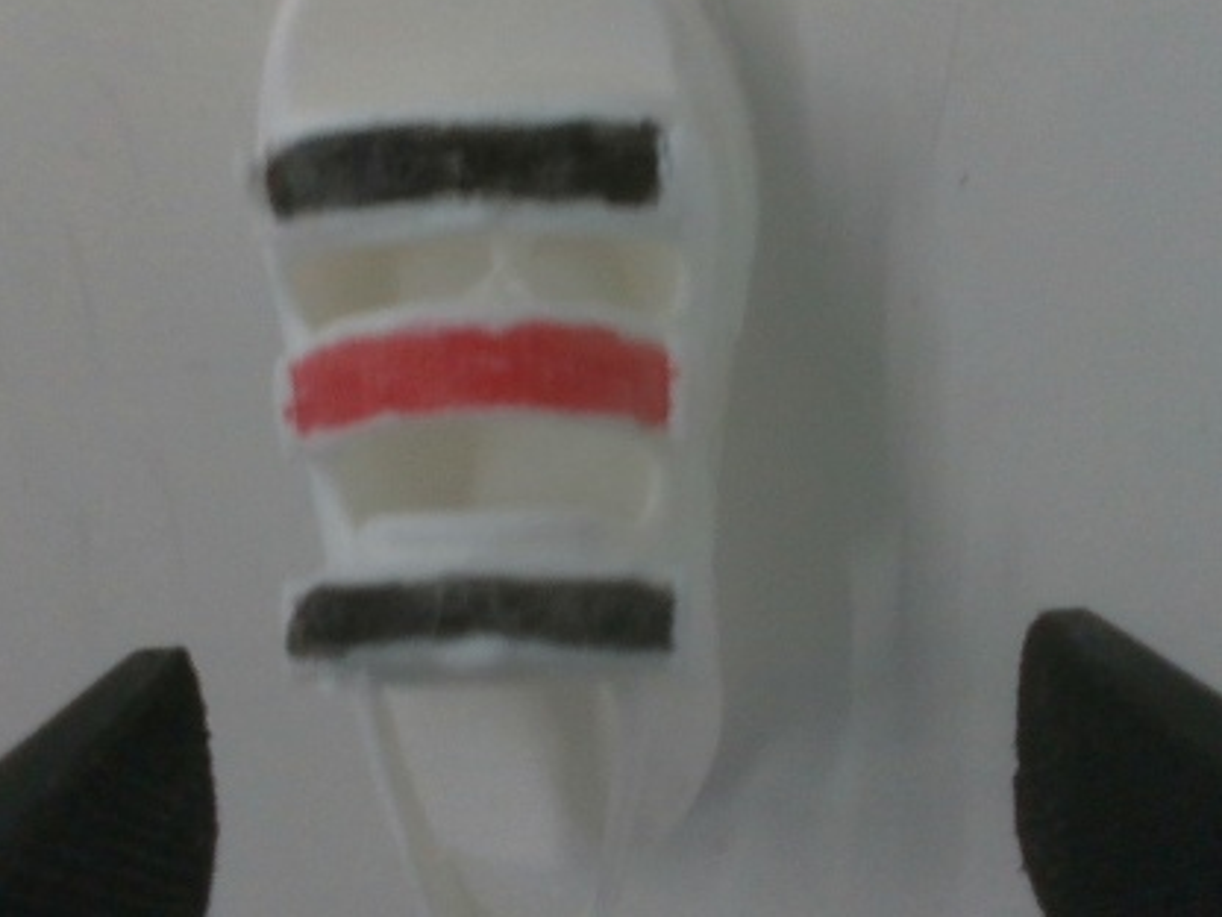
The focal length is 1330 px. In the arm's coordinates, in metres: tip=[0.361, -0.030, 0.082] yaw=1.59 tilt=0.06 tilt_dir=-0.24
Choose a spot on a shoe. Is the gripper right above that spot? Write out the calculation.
Shoe: at (486, 418)
Going straight down, the gripper lands at: (627, 617)
Gap right in the image: about -0.014 m
Gap up in the image: about 0.019 m
Image right, in the arm's axes = (cos(yaw), sin(yaw)) = (cos(1.59), sin(1.59)) = (-0.019, 1.000)
Image up, in the arm's axes = (-sin(yaw), cos(yaw)) = (-1.000, -0.019)
Move = gap right * image right + gap up * image up = -0.014 * (-0.019, 1.000) + 0.019 * (-1.000, -0.019) = (-0.019, -0.014) m
New position = tip + move = (0.361, -0.030) + (-0.019, -0.014) = (0.342, -0.044) m
Length of the move = sqrt((-0.019)^2 + (-0.014)^2) = 0.024 m
Lined up (within 0.02 m)? 0.024 >= 0.02, so no
